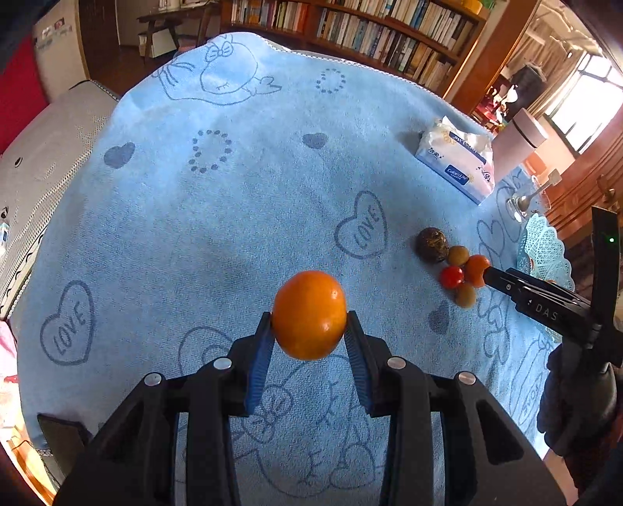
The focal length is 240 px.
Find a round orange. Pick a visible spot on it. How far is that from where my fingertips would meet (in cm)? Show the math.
Where the fingertips would meet: at (308, 319), depth ≈ 13.1 cm
Round orange: at (308, 318), depth ≈ 10.3 cm
Ahead = object depth - fingertip depth = 10.3 - 13.1 = -2.8 cm
Right of the fingertips ≈ 0.0 cm
Down from the fingertips ≈ -0.8 cm
Straight-line distance = √(ahead² + right² + down²) = √((-2.8)² + 0.0² + (-0.8)²) = 2.9 cm
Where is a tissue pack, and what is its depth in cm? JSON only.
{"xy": [461, 157], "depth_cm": 26.1}
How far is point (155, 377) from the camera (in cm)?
6.4
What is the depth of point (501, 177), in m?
0.313
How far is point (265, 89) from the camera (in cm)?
29.6
